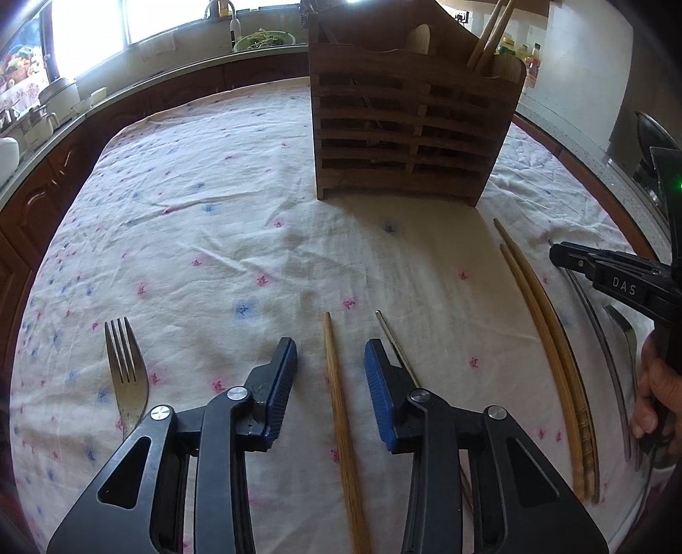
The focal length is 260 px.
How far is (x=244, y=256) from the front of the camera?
0.160 m

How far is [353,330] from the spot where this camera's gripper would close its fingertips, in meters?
0.016

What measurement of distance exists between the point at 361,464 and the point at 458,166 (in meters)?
0.203

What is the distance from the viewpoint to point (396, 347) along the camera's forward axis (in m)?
0.128

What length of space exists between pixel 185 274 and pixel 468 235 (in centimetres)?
20.1

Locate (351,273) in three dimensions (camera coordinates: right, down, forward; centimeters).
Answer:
(1.4, -0.4, 15.4)

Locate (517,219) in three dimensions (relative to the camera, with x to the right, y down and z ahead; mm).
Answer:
(175, -56, 193)

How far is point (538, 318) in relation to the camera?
13.5 cm

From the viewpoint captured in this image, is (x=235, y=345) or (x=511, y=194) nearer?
(x=235, y=345)

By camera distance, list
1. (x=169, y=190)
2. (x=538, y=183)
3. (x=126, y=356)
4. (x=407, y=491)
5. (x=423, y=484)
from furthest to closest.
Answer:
(x=538, y=183) > (x=169, y=190) > (x=126, y=356) > (x=407, y=491) > (x=423, y=484)

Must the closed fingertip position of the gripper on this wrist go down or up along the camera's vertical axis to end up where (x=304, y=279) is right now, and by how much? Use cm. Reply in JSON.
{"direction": "up", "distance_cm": 3.5}

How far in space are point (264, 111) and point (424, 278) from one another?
0.333m

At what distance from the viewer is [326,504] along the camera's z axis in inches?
3.27

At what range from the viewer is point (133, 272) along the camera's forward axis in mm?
151

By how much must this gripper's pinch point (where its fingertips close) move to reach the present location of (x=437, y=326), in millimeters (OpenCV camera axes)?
(60, -9, 4)

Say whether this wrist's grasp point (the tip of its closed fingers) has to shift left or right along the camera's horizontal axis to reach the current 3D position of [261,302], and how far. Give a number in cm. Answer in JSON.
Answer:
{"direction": "left", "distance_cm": 3.7}

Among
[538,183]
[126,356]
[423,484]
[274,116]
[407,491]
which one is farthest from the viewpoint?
[274,116]

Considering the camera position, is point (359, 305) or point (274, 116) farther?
point (274, 116)

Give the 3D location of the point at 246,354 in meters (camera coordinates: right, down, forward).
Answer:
(-0.041, 0.037, 0.124)

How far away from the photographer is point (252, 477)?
89 mm

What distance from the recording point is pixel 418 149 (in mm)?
162

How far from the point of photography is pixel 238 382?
0.115 meters

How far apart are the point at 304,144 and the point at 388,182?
117mm

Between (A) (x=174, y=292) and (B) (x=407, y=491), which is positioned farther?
(A) (x=174, y=292)

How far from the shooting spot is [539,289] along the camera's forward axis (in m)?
0.147

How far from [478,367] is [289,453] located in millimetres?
105

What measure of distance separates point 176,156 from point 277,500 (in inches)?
13.17
